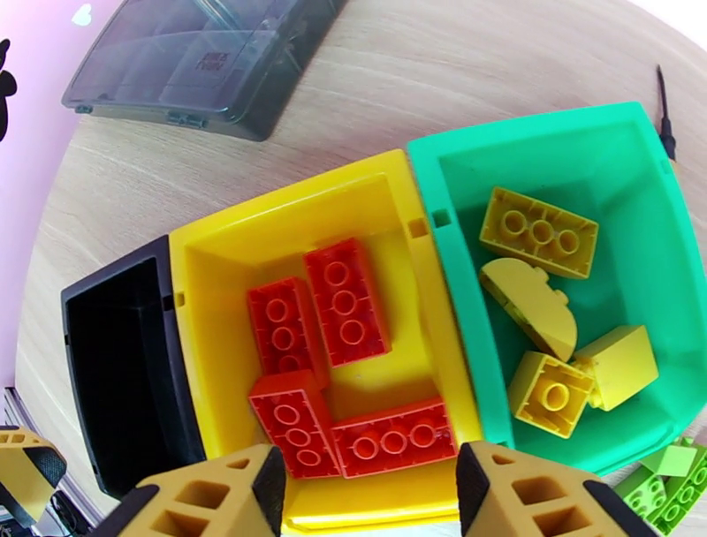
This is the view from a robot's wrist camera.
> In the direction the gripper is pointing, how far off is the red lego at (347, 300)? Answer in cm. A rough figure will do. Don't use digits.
Eleven centimetres.
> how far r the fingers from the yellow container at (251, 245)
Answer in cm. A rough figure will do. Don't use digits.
Thirteen centimetres.
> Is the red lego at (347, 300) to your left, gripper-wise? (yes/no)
Yes.
